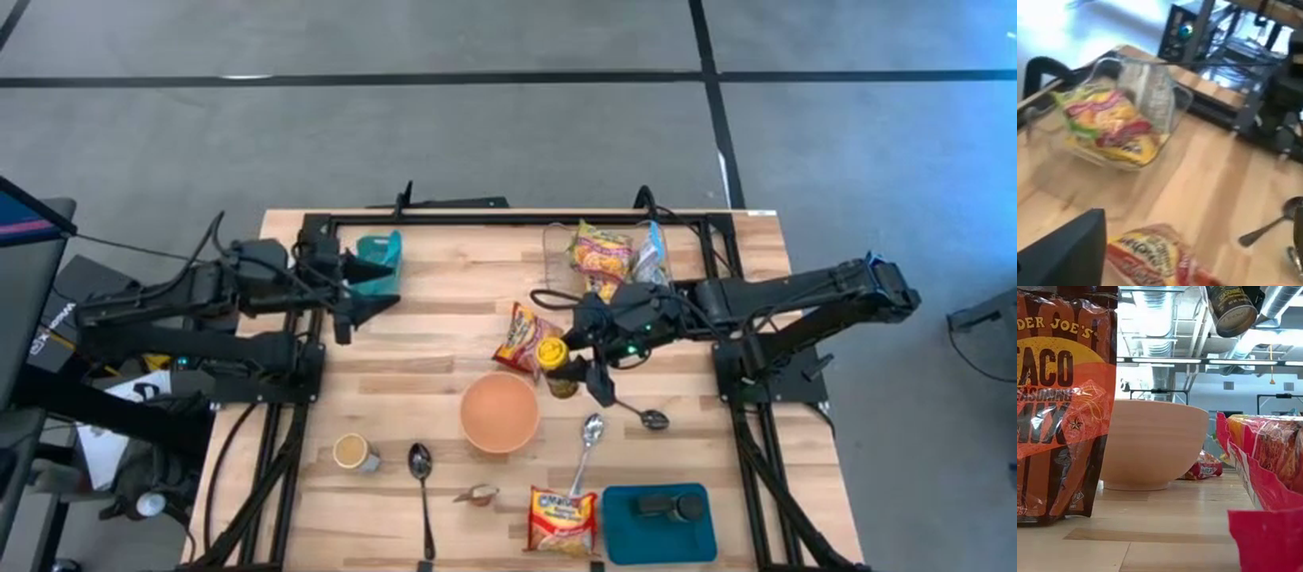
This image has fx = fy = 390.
(1) For this image, determine the depth of the spot at pixel (1240, 206). Give it in mm. Format: JSON
Solution: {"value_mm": 614}
(2) In this picture, how far from the camera is the spot at pixel (1223, 90)? Give it in mm. Format: JSON
Solution: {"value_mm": 933}
(3) What's the depth of the spot at pixel (1179, 187) in this frame? Give it in mm. Format: JSON
Solution: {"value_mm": 612}
(4) closer one? the spot at pixel (1099, 96) / the spot at pixel (1136, 42)
Format: JSON
Solution: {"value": "spot at pixel (1099, 96)"}
(5) Is it the case that the spot at pixel (1090, 127) lies farther from the camera than the spot at pixel (1022, 117)? Format: JSON
Solution: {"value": false}
